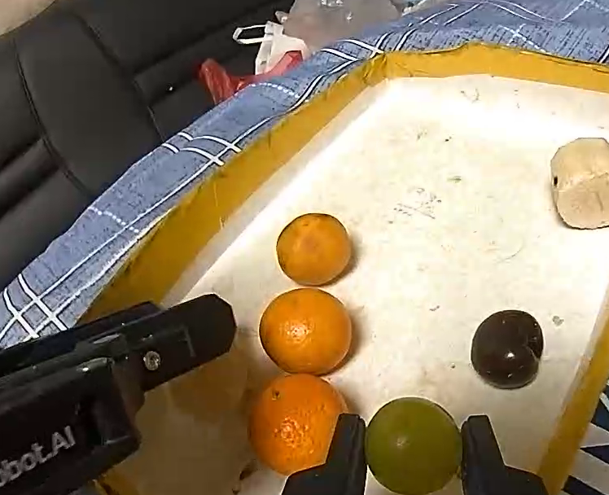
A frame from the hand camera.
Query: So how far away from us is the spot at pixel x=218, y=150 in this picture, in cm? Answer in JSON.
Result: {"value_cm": 32.7}
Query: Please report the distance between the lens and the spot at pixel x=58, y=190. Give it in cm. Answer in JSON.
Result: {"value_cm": 88.1}
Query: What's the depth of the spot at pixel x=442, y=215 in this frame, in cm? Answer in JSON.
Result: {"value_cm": 24.1}
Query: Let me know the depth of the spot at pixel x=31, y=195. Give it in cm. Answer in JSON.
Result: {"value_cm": 86.4}
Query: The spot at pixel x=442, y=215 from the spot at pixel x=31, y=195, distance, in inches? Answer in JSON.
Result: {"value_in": 34.3}
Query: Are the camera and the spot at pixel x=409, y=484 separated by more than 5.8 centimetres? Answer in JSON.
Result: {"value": true}
